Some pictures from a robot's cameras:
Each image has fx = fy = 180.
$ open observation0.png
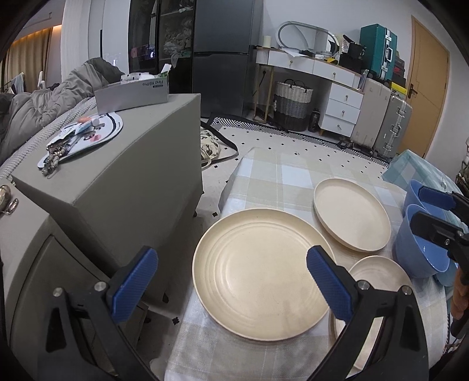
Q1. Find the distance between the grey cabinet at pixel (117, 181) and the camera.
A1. 19.9 centimeters

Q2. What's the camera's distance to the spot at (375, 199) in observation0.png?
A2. 32.2 centimeters

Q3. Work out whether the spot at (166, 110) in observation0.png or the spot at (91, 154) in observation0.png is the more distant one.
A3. the spot at (166, 110) in observation0.png

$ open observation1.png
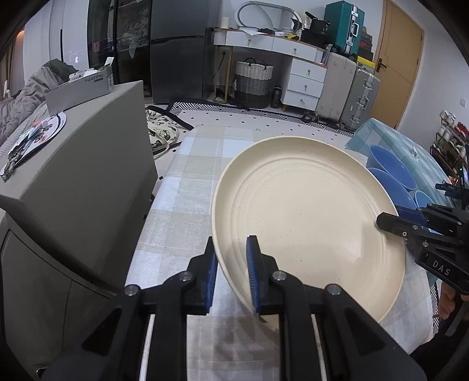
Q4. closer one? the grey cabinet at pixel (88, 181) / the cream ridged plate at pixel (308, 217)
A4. the cream ridged plate

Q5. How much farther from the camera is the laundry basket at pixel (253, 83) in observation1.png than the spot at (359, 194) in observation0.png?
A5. 101.2 centimeters

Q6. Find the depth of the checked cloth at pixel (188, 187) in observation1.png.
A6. 30.7 centimeters

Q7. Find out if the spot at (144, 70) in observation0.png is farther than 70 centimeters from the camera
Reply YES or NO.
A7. YES

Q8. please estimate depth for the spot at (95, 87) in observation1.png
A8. 27.0 centimeters

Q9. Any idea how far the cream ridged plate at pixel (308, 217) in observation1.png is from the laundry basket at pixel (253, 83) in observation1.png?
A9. 157.8 centimeters

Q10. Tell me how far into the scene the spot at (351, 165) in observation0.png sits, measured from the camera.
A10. 120.8 centimeters

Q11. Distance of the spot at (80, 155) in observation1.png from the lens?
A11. 21.1 centimeters

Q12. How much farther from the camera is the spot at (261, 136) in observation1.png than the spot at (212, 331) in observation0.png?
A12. 28.8 centimeters

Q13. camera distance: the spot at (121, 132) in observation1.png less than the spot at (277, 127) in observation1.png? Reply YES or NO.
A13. YES

